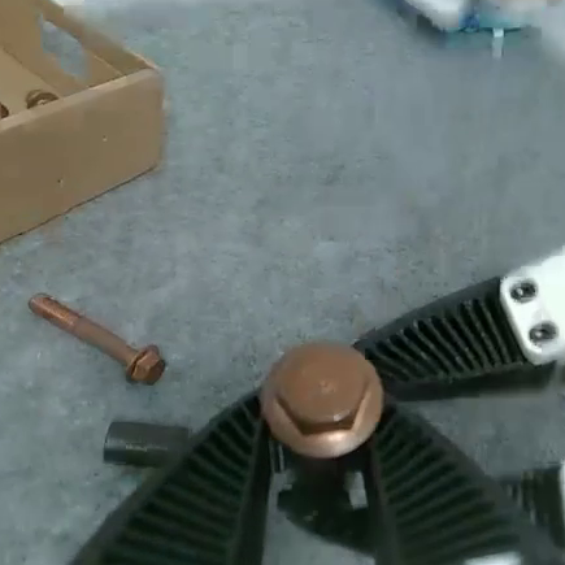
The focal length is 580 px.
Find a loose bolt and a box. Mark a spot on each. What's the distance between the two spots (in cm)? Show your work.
Loose bolt: at (88, 338), depth ≈ 28.0 cm
Box: at (57, 130), depth ≈ 29.2 cm
Difference in the image plane ≈ 10.4 cm
Depth difference = 29.2 - 28.0 = 1.2 cm
Distance = √(difference in the image plane² + depth difference²) = √(10.4² + 1.2²) = 10.5 cm
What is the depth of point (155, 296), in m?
0.312
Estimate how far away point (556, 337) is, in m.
0.122
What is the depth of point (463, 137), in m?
0.510
